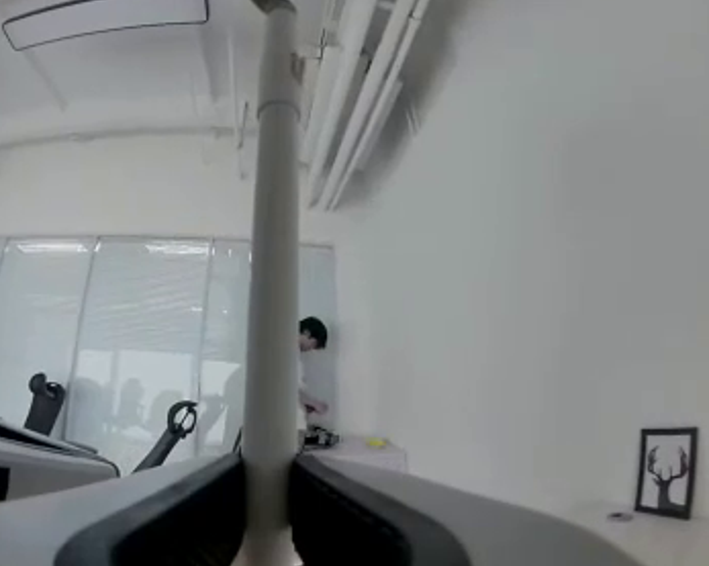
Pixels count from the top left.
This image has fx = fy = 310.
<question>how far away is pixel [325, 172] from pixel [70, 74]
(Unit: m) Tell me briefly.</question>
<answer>Pixel [70, 74] and pixel [325, 172] are 2.40 metres apart.</answer>
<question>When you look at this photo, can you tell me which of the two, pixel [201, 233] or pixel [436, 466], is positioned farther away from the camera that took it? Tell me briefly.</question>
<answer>Given pixel [201, 233] and pixel [436, 466], the farther one from the lens is pixel [201, 233].</answer>
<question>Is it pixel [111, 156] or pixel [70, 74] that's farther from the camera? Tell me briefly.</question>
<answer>Comparing pixel [70, 74] and pixel [111, 156], the more distant object is pixel [111, 156].</answer>
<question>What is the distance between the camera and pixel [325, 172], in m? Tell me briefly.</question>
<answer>The camera sees pixel [325, 172] at a depth of 2.43 metres.</answer>
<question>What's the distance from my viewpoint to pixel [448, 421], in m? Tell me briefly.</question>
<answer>Pixel [448, 421] lies at roughly 1.43 metres from the camera.</answer>
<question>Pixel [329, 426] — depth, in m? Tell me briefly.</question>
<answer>Looking through the camera, pixel [329, 426] is about 2.24 metres away.</answer>
